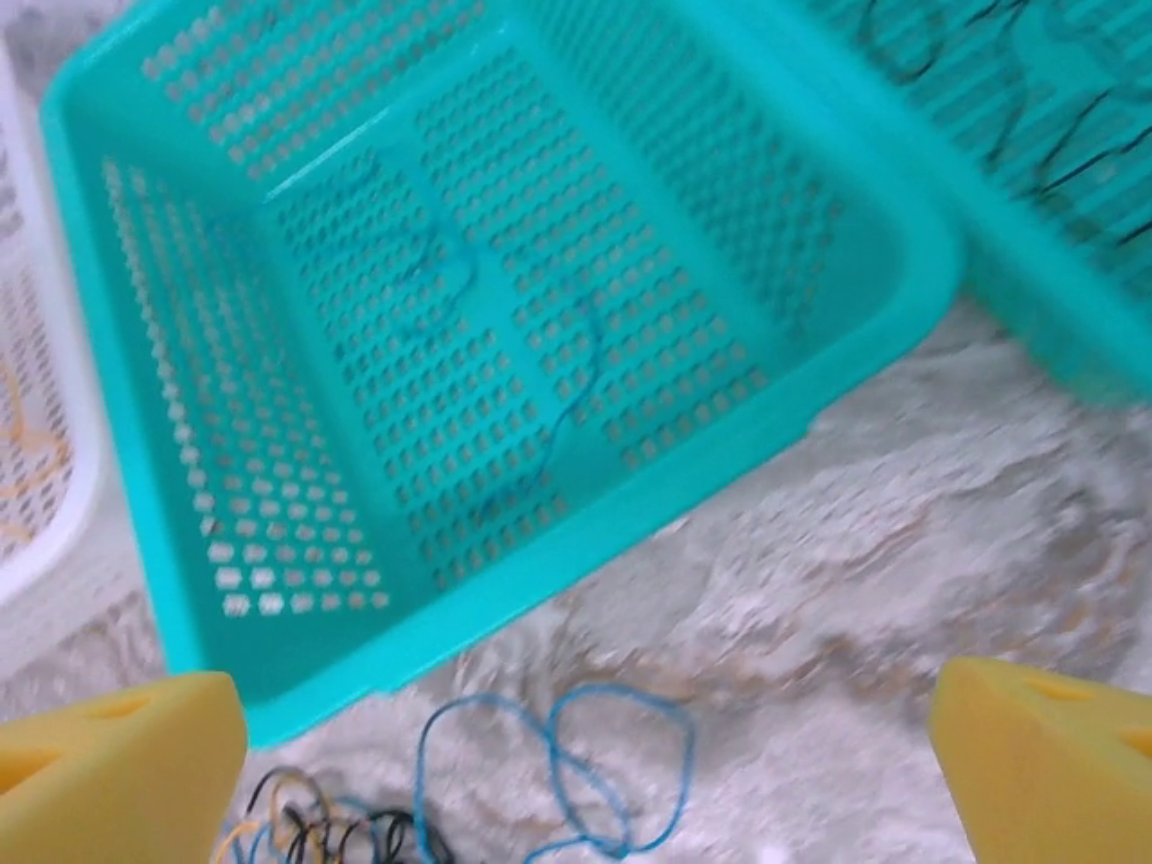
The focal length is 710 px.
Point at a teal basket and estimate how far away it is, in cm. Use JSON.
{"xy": [458, 283], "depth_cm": 35.4}
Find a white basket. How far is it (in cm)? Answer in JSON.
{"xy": [49, 323], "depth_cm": 28.3}
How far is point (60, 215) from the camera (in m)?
0.304
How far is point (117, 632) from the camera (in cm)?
35.8
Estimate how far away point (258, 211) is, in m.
0.410
